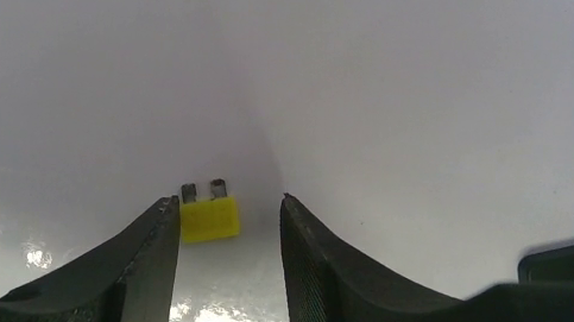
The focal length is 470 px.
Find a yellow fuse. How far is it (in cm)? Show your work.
Location: (207, 219)
Edges: (206, 200), (212, 239)
Apparent span = √((212 - 206)² + (239 - 200)²) = 39 px
True span ≈ 1.3 cm
Distance from the camera = focal length × true span / apparent span = 470 × 1.3 / 39 = 15.7 cm
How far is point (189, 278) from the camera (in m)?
0.158
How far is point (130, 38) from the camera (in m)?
0.144
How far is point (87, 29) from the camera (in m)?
0.143
